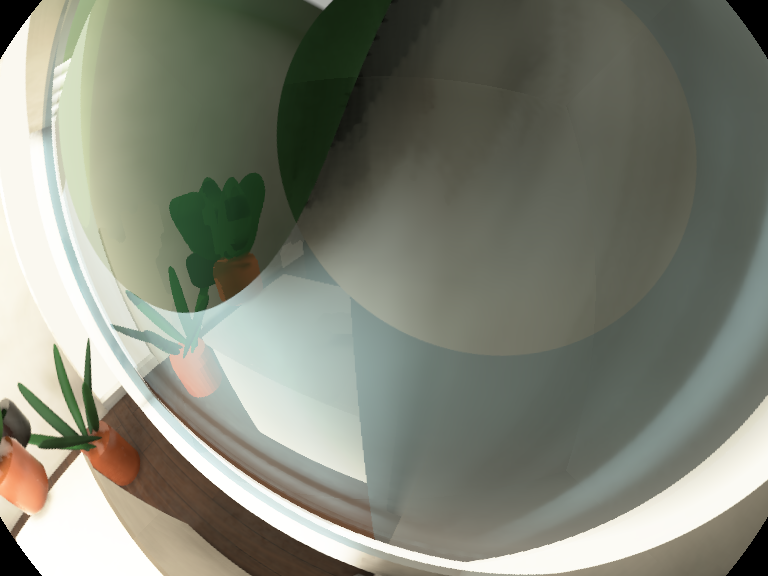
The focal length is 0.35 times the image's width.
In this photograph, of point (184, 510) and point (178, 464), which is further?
point (178, 464)

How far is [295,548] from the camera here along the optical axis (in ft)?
2.310

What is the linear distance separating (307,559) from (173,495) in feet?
2.464

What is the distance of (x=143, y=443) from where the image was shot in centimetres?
94.4

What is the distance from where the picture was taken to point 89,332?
15.96 inches

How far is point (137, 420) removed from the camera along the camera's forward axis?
1056mm

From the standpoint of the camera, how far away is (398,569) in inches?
12.87

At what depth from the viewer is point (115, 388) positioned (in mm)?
1123

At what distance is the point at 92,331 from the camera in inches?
16.34

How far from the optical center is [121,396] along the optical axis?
3.777 ft

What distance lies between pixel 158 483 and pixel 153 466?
118 mm

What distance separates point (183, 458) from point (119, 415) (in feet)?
2.324

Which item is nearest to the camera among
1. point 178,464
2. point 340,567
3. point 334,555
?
point 334,555

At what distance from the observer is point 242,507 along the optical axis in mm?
824

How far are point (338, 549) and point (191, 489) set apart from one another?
1.083 meters

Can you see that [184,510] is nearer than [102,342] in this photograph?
No

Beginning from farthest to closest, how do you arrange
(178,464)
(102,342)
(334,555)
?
(178,464) > (102,342) > (334,555)

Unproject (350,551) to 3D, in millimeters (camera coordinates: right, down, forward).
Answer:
(-69, 541, 361)

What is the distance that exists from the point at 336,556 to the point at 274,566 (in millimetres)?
739

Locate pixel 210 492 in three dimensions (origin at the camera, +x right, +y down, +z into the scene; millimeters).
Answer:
(-842, 993, 845)

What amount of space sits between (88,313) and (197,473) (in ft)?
3.387

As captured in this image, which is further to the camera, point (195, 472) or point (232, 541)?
point (195, 472)

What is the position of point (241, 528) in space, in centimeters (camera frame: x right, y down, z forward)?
(-63.1, 106.6, 73.1)
